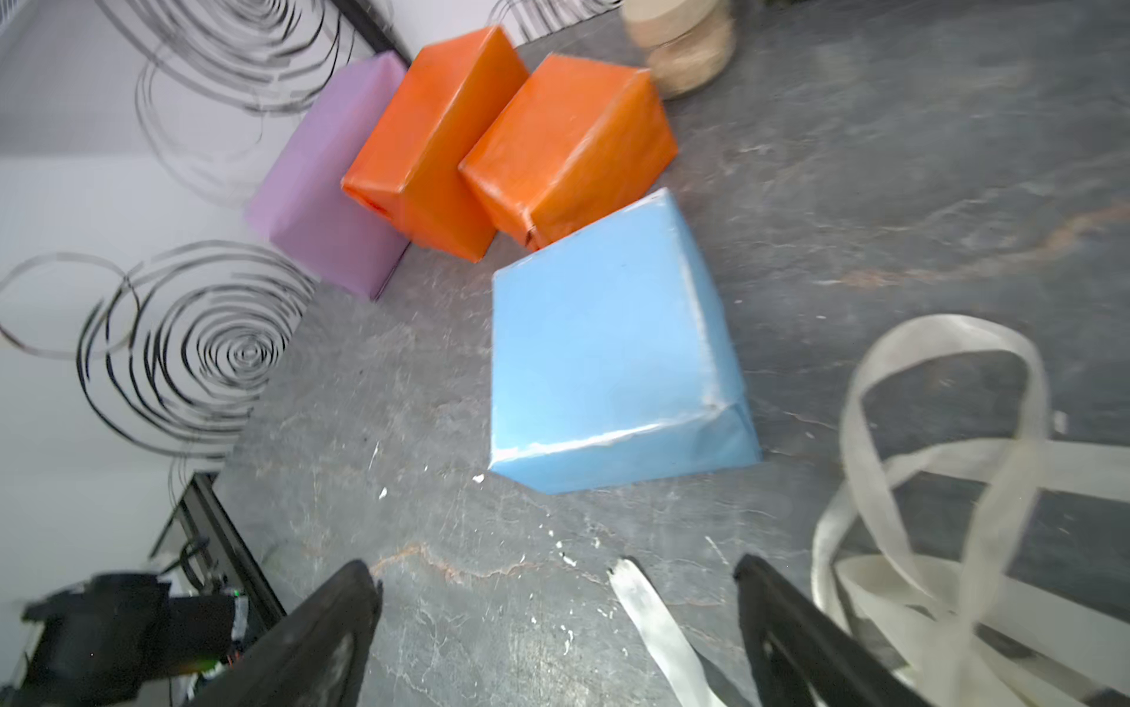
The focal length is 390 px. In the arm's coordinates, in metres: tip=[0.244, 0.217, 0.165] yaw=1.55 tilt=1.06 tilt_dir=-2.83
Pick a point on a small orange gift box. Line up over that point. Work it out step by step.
Small orange gift box: pixel (465, 77)
Where the gripper would land: (701, 584)
Gap right in the picture ≈ -0.119 m
Gap up in the picture ≈ 0.372 m
Picture right, in the arm's axes = (cos(yaw), sin(yaw)) = (cos(1.55), sin(1.55)) = (0.021, 1.000)
Picture up, in the arm's axes = (-sin(yaw), cos(yaw)) = (-1.000, 0.021)
Move = gap right × picture right + gap up × picture up = -0.119 × (0.021, 1.000) + 0.372 × (-1.000, 0.021) = (-0.374, -0.111) m
Goal = tip + move = (0.244, 0.217) + (-0.374, -0.111) = (-0.130, 0.106) m
Length of the move = √((-0.374)² + (-0.111)²) = 0.390 m
Lined up already (within 0.02 m)? 0.390 ≥ 0.02, so no
